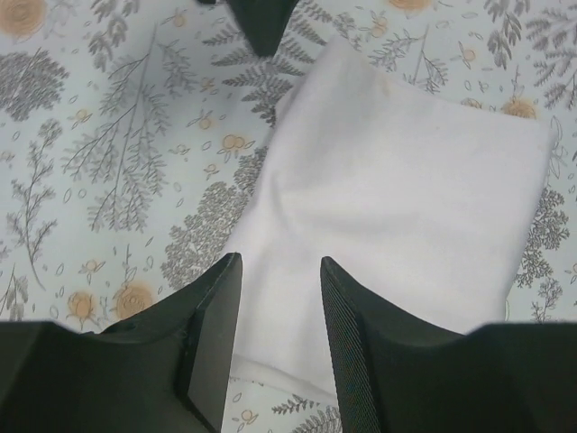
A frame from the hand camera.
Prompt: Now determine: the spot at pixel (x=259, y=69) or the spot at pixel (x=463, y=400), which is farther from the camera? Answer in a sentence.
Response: The spot at pixel (x=259, y=69) is deeper.

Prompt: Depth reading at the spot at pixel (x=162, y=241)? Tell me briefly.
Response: 26.4 centimeters.

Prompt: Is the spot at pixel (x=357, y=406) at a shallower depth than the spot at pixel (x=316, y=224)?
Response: yes

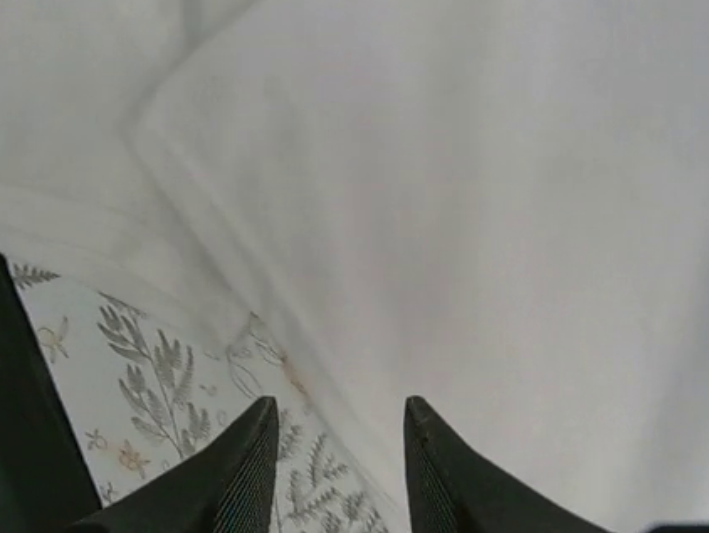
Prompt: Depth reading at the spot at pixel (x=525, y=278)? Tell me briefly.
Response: 25.0 centimeters.

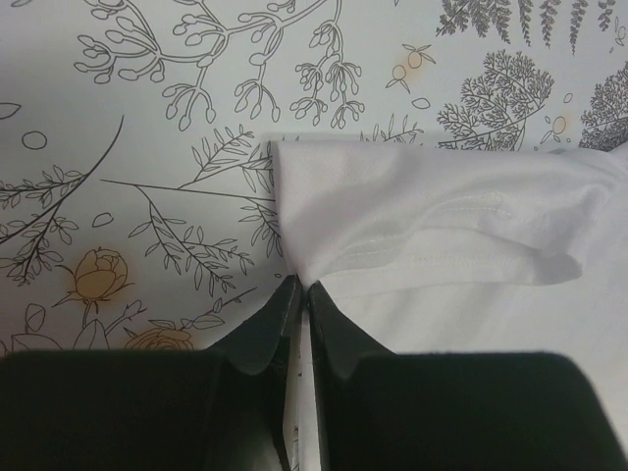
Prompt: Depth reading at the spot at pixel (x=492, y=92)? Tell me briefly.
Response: 17.5 centimeters.

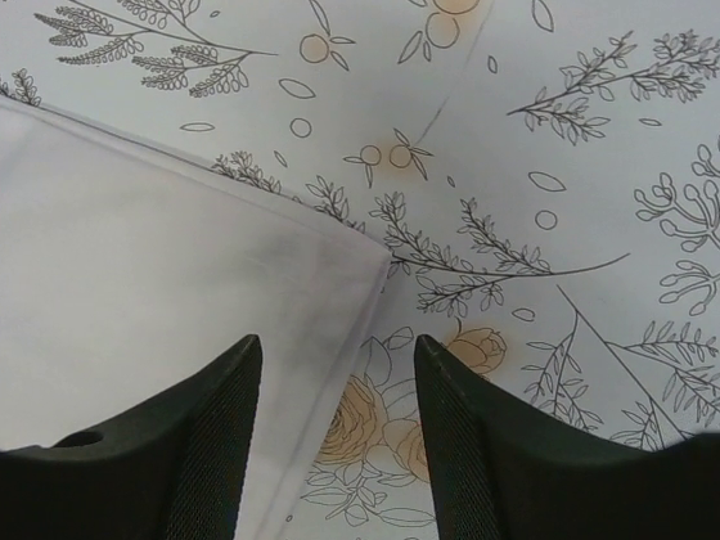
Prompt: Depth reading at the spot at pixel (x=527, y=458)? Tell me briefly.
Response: 6.2 centimeters.

